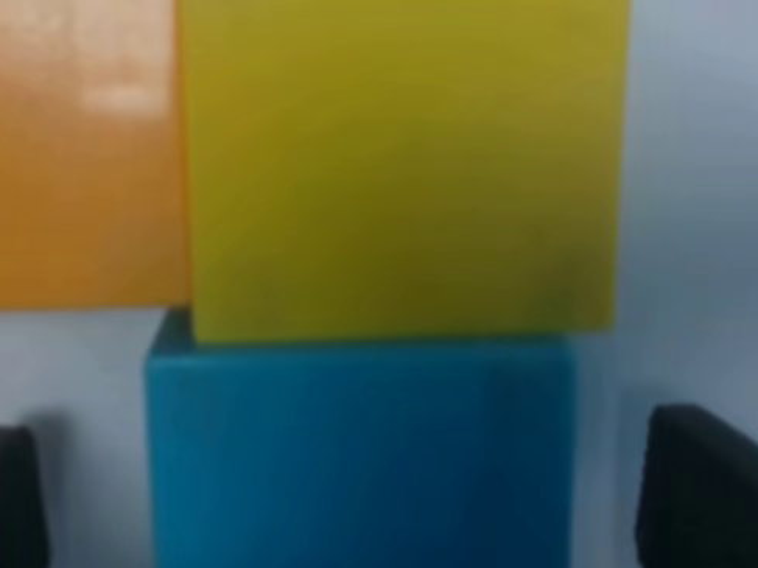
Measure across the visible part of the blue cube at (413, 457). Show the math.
True size ≈ 4.2 cm
Edge pixels: (150, 457), (572, 457)
Size in pixels = 572 - 150 = 422 px
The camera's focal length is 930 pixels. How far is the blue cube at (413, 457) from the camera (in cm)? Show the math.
Distance = focal length · true size / size in pixels = 930 · 4.2 / 422 = 9.3 cm
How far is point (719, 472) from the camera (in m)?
0.10
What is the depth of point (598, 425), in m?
0.13
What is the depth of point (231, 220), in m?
0.09
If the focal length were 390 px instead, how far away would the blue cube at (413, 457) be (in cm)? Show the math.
Distance = focal length · true size / size in pixels = 390 · 4.2 / 422 = 3.9 cm
